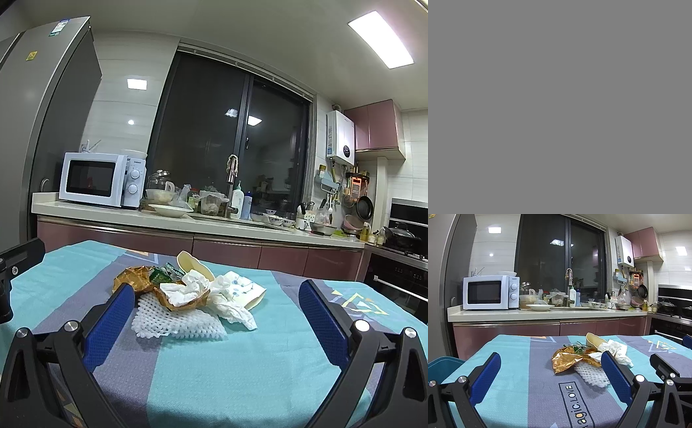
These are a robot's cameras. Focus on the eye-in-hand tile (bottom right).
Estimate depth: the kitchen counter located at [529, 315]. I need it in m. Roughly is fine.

0.77

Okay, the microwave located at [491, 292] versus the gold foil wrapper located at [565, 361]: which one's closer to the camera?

gold foil wrapper

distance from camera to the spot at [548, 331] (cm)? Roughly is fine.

84

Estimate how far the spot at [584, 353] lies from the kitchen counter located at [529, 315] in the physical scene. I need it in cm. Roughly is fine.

52

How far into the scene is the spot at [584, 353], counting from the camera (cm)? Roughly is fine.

34

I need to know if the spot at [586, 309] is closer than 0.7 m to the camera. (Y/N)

N

